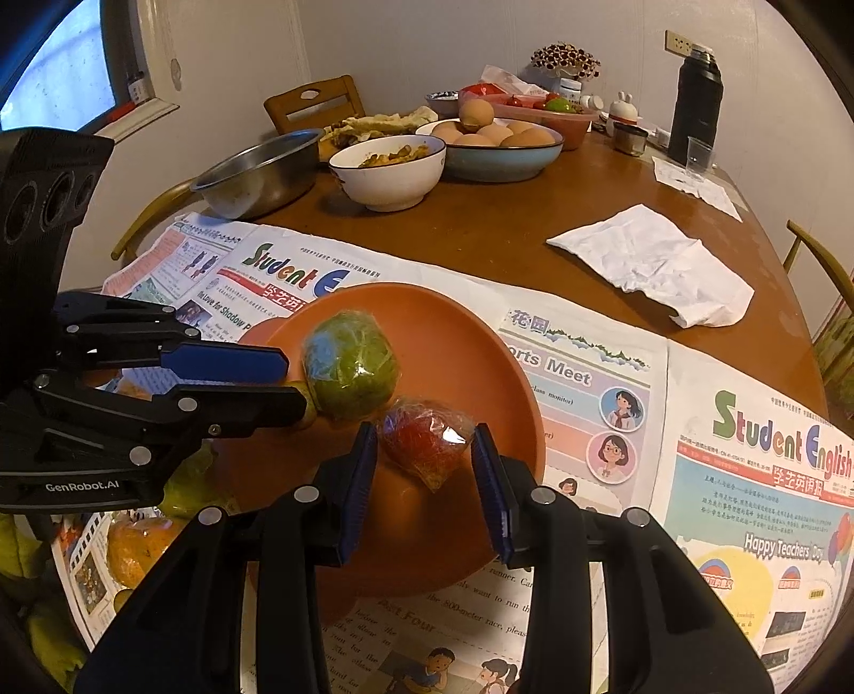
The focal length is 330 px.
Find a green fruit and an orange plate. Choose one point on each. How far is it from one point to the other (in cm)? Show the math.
Green fruit: pixel (351, 369), depth ~ 13.2 cm
Orange plate: pixel (425, 541), depth ~ 11.3 cm
Gap across the image ~ 7.3 cm
Depth gap = 13.2 - 11.3 = 1.9 cm
Distance = sqrt(gap across the image**2 + depth gap**2) = sqrt(7.3**2 + 1.9**2) = 7.5 cm
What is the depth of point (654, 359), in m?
0.162
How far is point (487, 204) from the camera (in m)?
0.294
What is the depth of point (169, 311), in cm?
12.8
